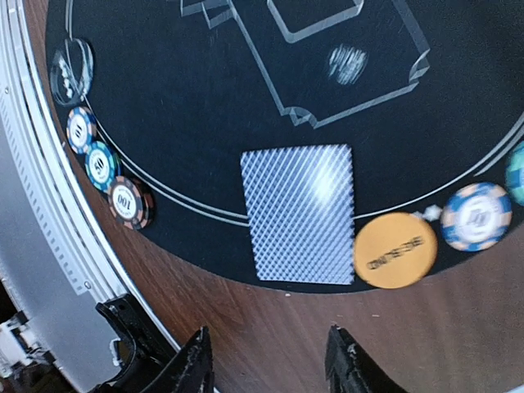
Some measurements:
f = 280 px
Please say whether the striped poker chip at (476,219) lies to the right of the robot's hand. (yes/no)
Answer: Yes
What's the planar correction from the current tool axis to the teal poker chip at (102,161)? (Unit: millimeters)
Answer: The gripper should go 132 millimeters to the left and 33 millimeters up.
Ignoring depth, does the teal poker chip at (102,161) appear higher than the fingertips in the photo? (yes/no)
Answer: Yes.
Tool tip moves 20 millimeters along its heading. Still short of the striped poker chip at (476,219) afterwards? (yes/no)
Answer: Yes
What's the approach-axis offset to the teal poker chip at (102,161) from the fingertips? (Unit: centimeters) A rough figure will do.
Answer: 13 centimeters forward.
